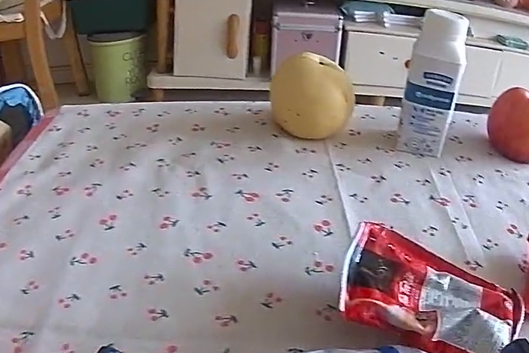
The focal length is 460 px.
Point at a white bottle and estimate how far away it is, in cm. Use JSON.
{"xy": [437, 57], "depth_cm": 37.1}
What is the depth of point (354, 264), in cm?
25.9
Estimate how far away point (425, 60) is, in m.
0.376
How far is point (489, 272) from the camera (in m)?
0.301
